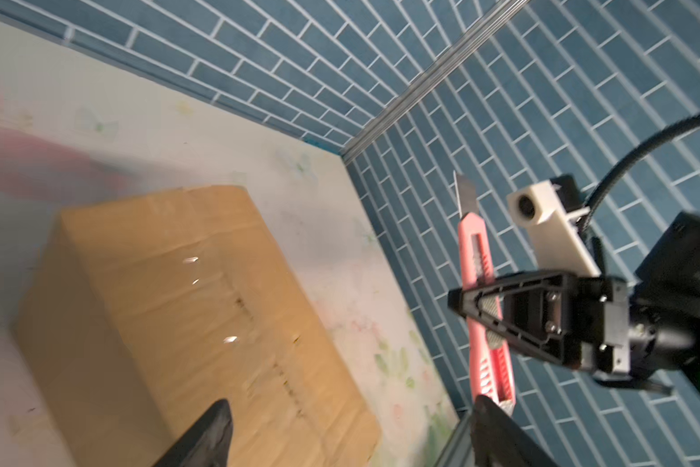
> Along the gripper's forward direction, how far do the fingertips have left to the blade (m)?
0.162
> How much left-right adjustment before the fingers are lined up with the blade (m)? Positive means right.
0.102
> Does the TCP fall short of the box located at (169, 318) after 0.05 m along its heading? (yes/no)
Yes
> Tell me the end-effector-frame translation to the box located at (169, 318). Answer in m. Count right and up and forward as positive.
-0.099, -0.026, 0.072
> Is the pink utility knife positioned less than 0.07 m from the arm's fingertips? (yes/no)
No
